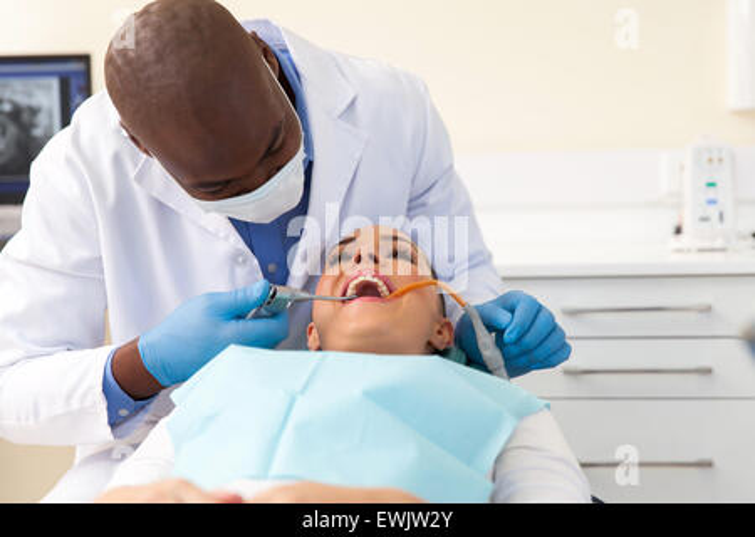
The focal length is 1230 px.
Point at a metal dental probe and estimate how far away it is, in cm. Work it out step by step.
Position in the image: (287, 299)
Endpoints: (249, 312), (356, 296)
Span in pixels = sqrt((356 - 249)^2 + (312 - 296)^2) = 108 px
True span: about 12.6 cm
Distance from the camera = focal length * true span / span in pixels = 1230 * 12.6 / 108 = 143.5 cm
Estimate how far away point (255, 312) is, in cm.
145.4
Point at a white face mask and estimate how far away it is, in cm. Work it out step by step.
Position in the image: (267, 192)
Endpoints: (237, 218), (302, 158)
Span in pixels = sqrt((302 - 237)^2 + (218 - 158)^2) = 88 px
True span: about 10.2 cm
Distance from the camera = focal length * true span / span in pixels = 1230 * 10.2 / 88 = 142.6 cm
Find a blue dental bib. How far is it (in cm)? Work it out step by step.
Position in the image: (346, 420)
Endpoints: (171, 417), (537, 410)
Span in pixels = sqrt((537 - 171)^2 + (417 - 410)^2) = 366 px
True span: about 36.4 cm
Distance from the camera = focal length * true span / span in pixels = 1230 * 36.4 / 366 = 122.3 cm
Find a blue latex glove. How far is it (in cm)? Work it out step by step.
Position in the image: (208, 333)
Endpoints: (141, 358), (286, 312)
Span in pixels = sqrt((286 - 141)^2 + (358 - 312)^2) = 152 px
True span: about 17.2 cm
Distance from the camera = focal length * true span / span in pixels = 1230 * 17.2 / 152 = 139.2 cm
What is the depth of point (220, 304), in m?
1.404
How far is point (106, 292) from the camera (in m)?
1.537
